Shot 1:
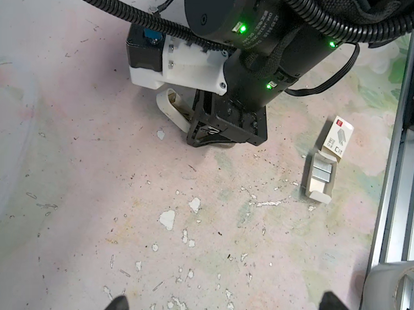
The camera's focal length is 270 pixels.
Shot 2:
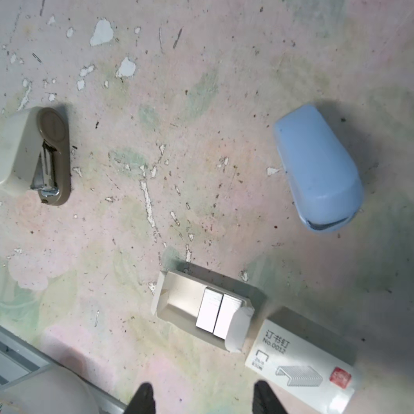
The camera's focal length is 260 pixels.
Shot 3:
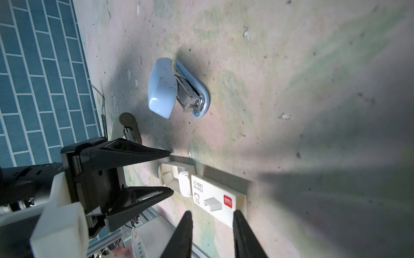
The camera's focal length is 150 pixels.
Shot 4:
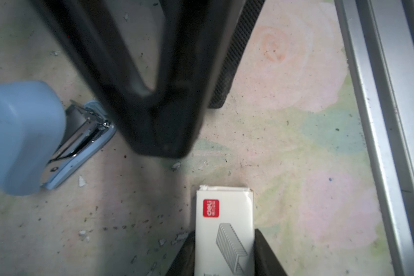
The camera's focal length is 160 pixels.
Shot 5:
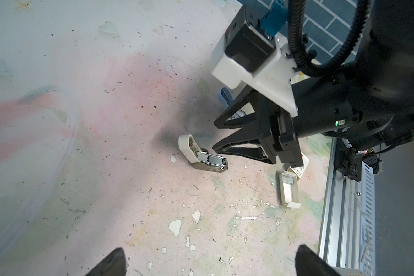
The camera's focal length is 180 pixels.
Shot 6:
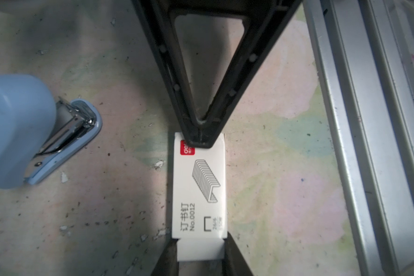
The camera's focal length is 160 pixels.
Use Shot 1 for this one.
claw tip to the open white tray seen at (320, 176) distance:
30.3 cm
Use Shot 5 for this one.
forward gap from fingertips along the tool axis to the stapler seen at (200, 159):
18.7 cm
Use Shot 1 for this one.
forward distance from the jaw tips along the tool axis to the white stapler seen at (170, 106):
22.9 cm
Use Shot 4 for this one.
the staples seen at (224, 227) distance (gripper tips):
1.5 cm
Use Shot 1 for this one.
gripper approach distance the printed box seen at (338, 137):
28.5 cm
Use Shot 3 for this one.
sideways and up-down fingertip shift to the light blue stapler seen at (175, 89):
left by 2.5 cm and up by 6.7 cm
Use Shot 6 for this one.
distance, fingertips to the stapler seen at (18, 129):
10.3 cm
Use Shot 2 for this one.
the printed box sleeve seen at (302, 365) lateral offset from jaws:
right by 5.8 cm
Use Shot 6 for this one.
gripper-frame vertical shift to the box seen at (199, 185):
up by 3.0 cm
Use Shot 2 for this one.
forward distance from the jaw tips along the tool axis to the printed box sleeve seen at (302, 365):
4.0 cm
